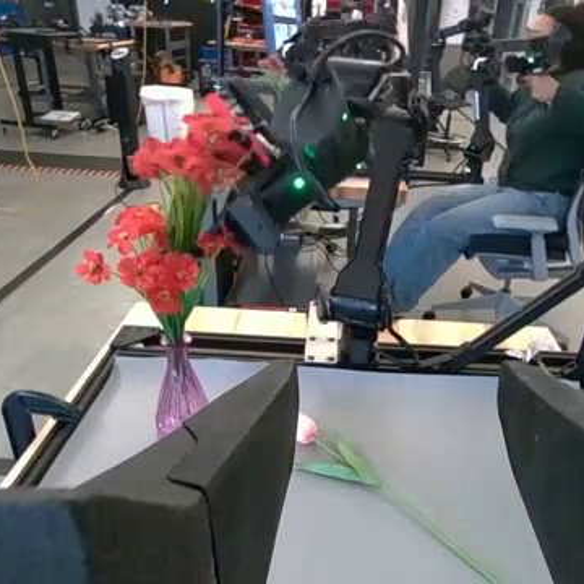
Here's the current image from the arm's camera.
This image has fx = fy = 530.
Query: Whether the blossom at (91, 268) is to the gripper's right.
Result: No.
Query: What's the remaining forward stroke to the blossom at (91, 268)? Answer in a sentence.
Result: The forward offset of the blossom at (91, 268) from the gripper's fingertips along the gripper's axis is 35 centimeters.
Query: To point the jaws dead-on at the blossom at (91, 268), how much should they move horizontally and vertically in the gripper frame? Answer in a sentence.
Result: The alignment correction needed for the blossom at (91, 268) in the gripper frame is 25 centimeters left and 8 centimeters down.
